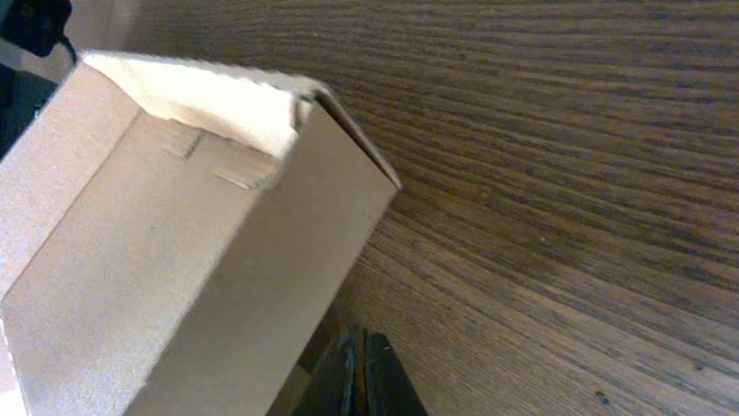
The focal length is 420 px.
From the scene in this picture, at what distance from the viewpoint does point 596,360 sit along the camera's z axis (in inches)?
3.99

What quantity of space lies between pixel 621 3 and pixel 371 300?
0.115m

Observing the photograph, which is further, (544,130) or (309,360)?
(309,360)

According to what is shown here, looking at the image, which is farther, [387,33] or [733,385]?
[387,33]

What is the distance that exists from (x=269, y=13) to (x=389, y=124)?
76mm

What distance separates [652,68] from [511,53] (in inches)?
1.17

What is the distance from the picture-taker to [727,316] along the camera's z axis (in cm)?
8.2

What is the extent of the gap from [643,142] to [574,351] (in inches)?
2.07

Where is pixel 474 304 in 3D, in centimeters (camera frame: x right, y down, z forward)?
(3.0, 2.8, 12.3)

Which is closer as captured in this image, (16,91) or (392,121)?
(392,121)

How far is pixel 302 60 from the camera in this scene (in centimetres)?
15.6

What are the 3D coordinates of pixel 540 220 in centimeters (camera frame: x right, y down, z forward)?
(4.2, 0.3, 10.4)

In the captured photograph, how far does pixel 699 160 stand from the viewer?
0.080 metres

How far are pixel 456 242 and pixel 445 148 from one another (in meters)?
0.027

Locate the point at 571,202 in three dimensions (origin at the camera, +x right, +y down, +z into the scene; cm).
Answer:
(4.7, -0.1, 9.8)

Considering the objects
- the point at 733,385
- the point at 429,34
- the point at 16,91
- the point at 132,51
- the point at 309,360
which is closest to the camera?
the point at 733,385

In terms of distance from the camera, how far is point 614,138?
0.291 ft

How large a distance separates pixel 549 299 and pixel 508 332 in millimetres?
17

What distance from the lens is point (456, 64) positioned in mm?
111

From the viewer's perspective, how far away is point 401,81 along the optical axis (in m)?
0.125

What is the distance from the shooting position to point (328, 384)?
69mm

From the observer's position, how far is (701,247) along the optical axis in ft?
0.269

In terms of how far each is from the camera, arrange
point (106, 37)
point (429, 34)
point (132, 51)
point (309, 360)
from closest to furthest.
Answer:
point (429, 34), point (309, 360), point (132, 51), point (106, 37)
